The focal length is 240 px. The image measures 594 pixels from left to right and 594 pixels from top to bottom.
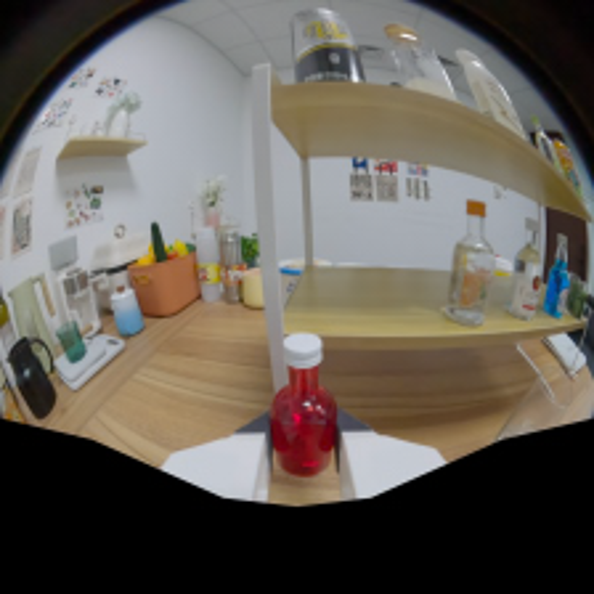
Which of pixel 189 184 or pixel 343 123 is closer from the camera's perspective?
pixel 343 123

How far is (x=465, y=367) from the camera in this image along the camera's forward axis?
313 mm

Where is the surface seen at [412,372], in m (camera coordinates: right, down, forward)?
(0.186, 0.119, 0.328)

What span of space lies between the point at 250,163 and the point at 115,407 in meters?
2.046

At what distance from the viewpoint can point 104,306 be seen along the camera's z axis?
1.894 feet

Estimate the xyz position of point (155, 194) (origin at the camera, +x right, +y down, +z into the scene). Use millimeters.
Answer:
(-669, -490, 859)

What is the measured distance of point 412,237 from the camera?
177.1 centimetres

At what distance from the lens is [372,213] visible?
5.794 ft

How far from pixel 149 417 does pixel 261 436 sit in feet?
0.886

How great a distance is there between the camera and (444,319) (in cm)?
16.1

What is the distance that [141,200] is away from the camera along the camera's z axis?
781 mm

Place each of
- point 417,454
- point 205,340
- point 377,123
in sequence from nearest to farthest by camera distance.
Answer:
point 417,454
point 377,123
point 205,340

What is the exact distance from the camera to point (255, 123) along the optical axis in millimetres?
105

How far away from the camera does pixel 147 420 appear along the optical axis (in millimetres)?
239

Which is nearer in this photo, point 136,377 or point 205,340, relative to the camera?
point 136,377

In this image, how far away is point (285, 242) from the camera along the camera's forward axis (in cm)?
197.6

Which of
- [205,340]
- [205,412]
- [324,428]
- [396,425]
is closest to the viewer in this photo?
[324,428]

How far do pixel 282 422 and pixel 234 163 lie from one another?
199.0cm

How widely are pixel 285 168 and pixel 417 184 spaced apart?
1.141 metres

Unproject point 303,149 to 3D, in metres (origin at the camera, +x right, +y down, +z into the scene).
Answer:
(0.008, -0.176, 0.233)

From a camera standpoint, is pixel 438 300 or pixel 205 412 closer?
pixel 438 300

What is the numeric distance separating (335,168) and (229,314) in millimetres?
1647

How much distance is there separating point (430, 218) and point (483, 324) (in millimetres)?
1970
